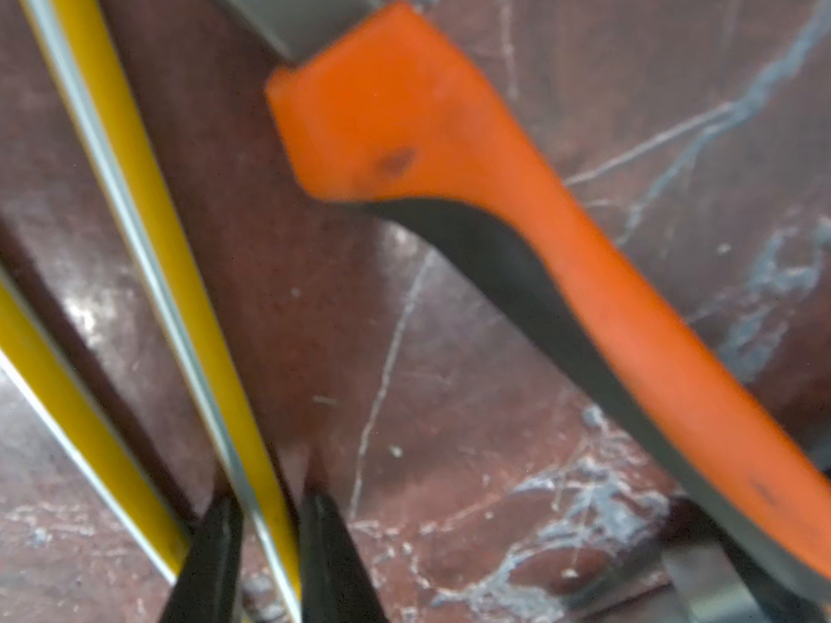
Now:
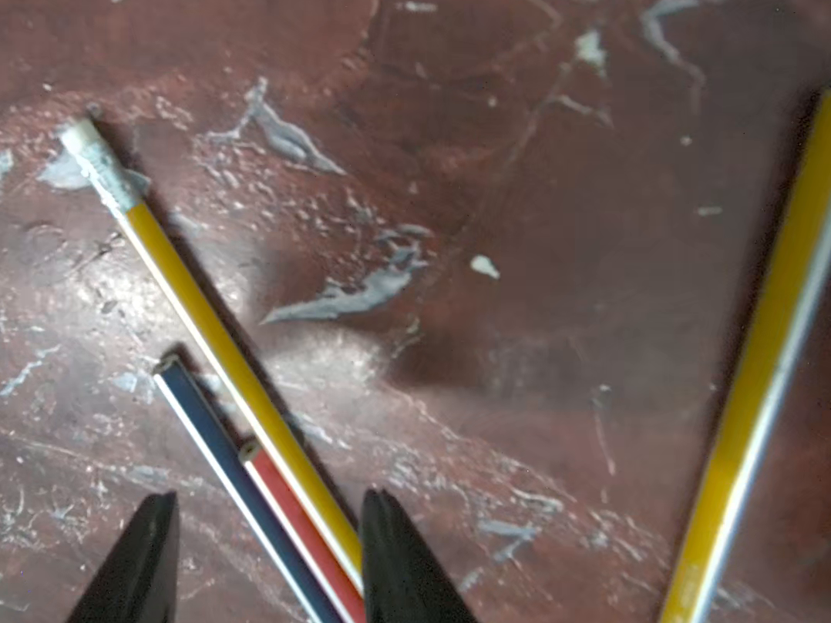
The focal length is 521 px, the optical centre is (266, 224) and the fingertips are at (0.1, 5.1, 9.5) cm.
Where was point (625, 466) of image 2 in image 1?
out of view
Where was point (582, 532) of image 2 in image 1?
[19, 537]
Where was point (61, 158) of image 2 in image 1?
out of view
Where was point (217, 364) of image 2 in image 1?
out of view
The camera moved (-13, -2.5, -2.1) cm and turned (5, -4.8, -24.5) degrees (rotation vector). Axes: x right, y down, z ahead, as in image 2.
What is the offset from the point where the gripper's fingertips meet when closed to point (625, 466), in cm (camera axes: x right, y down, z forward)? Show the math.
Same point in image 1: out of view, so can't triangulate
Depth ≈ 11.0 cm
Right of the camera ≈ 7.6 cm
Down from the camera ≈ 4.8 cm
Offset = (right, down, depth) - fingertips = (7.6, 4.8, 11.0) - (0.1, 5.1, 9.5) = (7.5, -0.3, 1.5) cm
Between the fingers? no
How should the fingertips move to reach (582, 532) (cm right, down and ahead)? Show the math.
Same point in image 1: (19, 537)
Lens distortion: small
Corrected for the turn = (19, 537) rotated by (-5, 4.8, 24.5) degrees = (-56, 460)
Shift in x = -56 - 582 = -638 px
Pixels from centre = -56 - 266 = -322 px
Depth = (focal length * move right - pixels from centre * move ahead) / shift = (521 * (-13) - (-322) * (-2.1)) / (-638) = (-6773 - 676.2) / (-638) = -7449.2 / (-638) = 11.7 cm
Right of the camera ≈ 7.1 cm
Down from the camera ≈ 6.5 cm
Offset = (right, down, depth) - fingertips = (7.1, 6.5, 11.7) - (0.1, 5.1, 9.5) = (7.0, 1.4, 2.2) cm
Between the fingers? no
